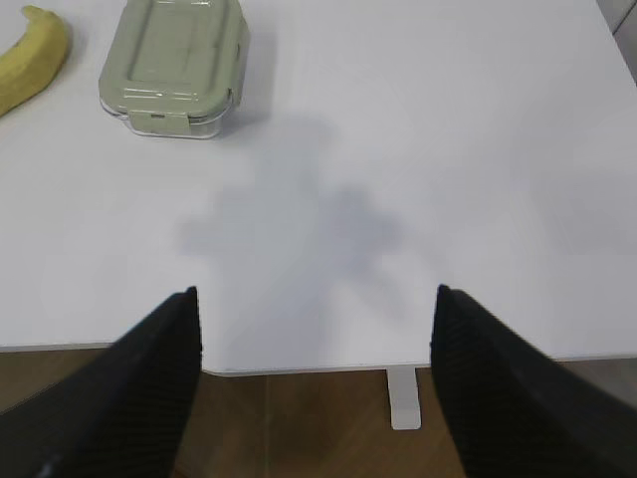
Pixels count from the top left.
[INFO] required lateral move for the lunch box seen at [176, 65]: left
[INFO] the lunch box forward separation from the jaw tips along the gripper's pointing direction: 31 cm
[INFO] Aim at the lunch box image vertical direction: up
